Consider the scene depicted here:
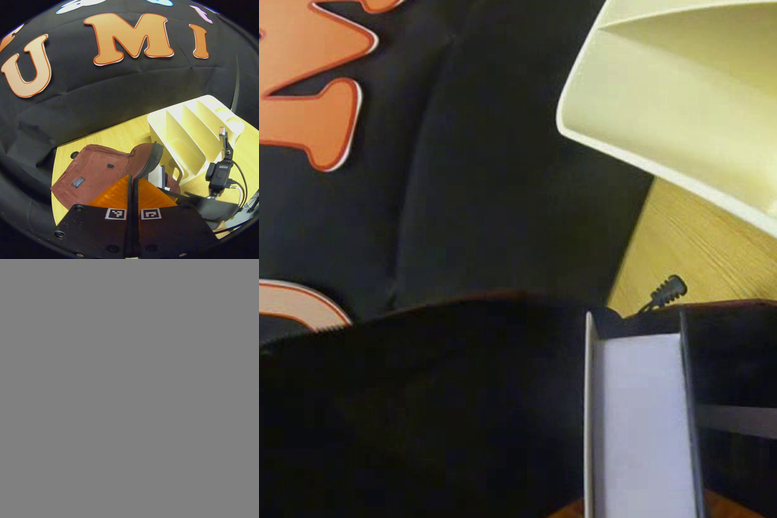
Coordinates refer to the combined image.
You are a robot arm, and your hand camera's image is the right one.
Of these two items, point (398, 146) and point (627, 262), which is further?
point (627, 262)

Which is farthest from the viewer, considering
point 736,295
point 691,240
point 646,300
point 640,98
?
point 646,300

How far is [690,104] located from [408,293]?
41.2 cm

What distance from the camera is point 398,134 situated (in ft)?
1.36

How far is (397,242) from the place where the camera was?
1.578 ft

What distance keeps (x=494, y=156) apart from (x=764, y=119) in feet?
0.94

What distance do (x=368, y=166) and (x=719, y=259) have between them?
0.38 metres

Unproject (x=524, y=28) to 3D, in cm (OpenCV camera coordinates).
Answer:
(-1.5, -28.4, 37.6)

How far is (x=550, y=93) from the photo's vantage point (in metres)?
0.42

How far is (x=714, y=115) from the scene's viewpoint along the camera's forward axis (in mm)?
230

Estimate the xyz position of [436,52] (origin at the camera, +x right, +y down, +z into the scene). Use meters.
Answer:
(-0.102, -0.248, 0.375)

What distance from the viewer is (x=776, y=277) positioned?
0.813 feet

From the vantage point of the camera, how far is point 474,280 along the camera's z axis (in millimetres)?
526

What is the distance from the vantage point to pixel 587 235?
52.7 cm

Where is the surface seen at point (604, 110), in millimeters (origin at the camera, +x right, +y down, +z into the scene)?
(45, -102, 225)

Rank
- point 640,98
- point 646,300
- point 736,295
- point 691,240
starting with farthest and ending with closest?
point 646,300, point 691,240, point 736,295, point 640,98

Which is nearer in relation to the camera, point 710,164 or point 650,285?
point 710,164

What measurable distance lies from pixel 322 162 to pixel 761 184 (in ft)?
1.40

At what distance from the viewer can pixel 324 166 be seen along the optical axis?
414 millimetres

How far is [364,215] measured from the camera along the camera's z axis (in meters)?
0.45

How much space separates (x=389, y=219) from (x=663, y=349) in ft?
1.30

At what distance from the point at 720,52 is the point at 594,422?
10.15 inches

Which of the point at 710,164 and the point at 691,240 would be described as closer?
the point at 710,164
